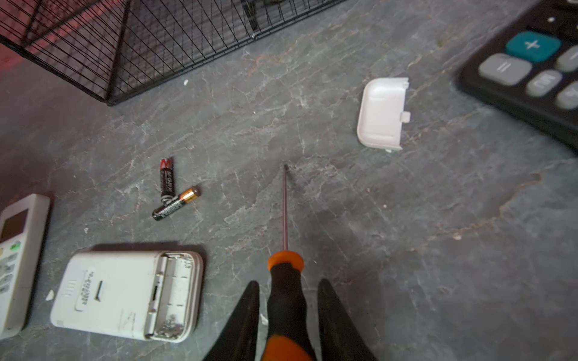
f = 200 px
(1) Work out which of point [496, 218] and point [271, 88] is closer to the camera.
1: point [496, 218] 2: point [271, 88]
Solution: 1: point [496, 218]
(2) In the actual world, point [496, 218] is how far from point [206, 59]?
1: 132.7 cm 2: 281.9 cm 3: 62.4 cm 4: 29.4 cm
Solution: 4: 29.4 cm
(3) If I'm looking through this camera, how far away is point [268, 38]?
1: 11.2 cm 2: 22.8 cm 3: 16.0 cm 4: 7.9 cm
Solution: 2: 22.8 cm
(4) Quick one: depth of point [326, 334]?
1: 7.5 cm 2: 5.2 cm 3: 3.6 cm
Solution: 1: 7.5 cm
(5) the depth at point [206, 59]?
1: 24.3 cm 2: 13.3 cm
Solution: 1: 24.3 cm
(6) I want to know how far point [268, 38] is from point [271, 88].
1: 3.4 cm 2: 7.0 cm 3: 30.2 cm 4: 14.5 cm
Solution: 2: 7.0 cm
(7) Please report the distance between the lens and point [295, 243].
1: 14.4 cm 2: 26.4 cm 3: 48.2 cm
Solution: 1: 14.4 cm
(8) what is distance between point [326, 334] and point [496, 51]
1: 39.6 cm 2: 4.7 cm 3: 9.5 cm 4: 19.4 cm
Solution: 4: 19.4 cm
